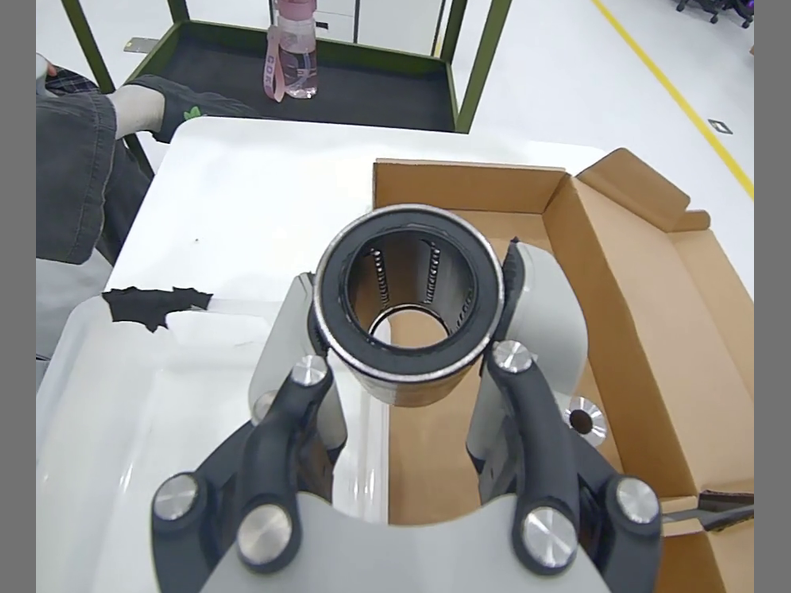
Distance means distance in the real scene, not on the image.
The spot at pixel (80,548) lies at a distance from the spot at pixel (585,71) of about 2.467 meters.
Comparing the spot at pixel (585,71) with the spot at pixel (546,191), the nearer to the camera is the spot at pixel (546,191).
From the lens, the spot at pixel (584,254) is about 0.367 meters away.
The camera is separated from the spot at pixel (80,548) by 0.260 meters.
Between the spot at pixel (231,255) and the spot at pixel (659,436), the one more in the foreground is the spot at pixel (659,436).
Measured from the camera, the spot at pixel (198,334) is 0.285 meters away.
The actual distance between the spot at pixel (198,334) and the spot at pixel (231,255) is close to 0.130 meters.
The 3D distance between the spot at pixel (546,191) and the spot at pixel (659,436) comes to 0.269 meters.
